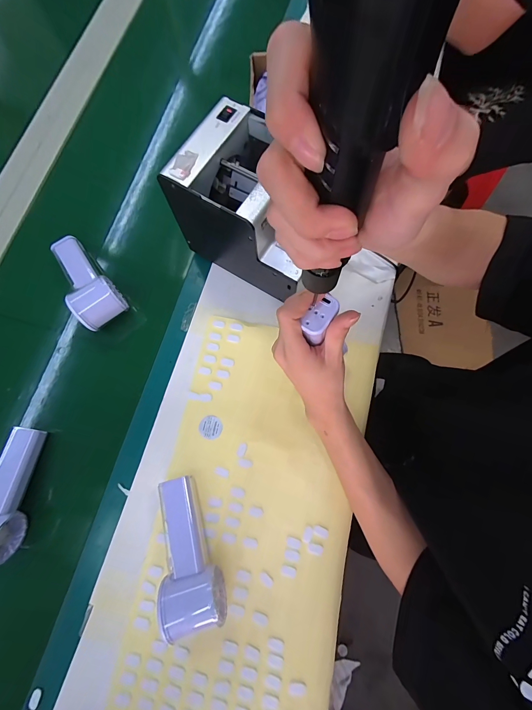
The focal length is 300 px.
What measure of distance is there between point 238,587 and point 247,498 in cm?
9.5

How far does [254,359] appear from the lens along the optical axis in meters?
0.41

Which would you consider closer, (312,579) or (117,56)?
(312,579)

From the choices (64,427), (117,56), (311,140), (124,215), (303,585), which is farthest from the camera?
(117,56)

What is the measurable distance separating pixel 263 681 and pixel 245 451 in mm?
236

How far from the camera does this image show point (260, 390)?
40.8cm

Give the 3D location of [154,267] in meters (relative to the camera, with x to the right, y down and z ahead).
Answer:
(-0.185, -0.143, 0.503)

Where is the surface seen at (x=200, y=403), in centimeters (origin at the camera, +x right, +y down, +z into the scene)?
(-8.6, 6.4, 39.9)

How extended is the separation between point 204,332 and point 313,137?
33.3 cm

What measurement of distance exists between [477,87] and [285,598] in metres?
1.00

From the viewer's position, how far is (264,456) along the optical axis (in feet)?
1.26

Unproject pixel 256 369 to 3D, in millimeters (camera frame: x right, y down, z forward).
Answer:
(-14, 20, 413)

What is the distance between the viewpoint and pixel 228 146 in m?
0.34

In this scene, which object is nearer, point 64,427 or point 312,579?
point 312,579

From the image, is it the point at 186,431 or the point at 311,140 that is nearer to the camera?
the point at 311,140

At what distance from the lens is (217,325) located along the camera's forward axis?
426 mm

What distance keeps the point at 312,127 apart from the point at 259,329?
0.32 metres

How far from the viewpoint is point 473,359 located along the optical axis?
3.817 ft

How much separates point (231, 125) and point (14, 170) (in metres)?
0.47

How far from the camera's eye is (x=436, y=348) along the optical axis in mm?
1202

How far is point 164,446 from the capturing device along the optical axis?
15.01 inches

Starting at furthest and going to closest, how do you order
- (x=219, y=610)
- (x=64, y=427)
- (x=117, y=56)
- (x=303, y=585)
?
(x=117, y=56)
(x=64, y=427)
(x=303, y=585)
(x=219, y=610)

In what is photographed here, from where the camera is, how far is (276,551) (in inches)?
13.78
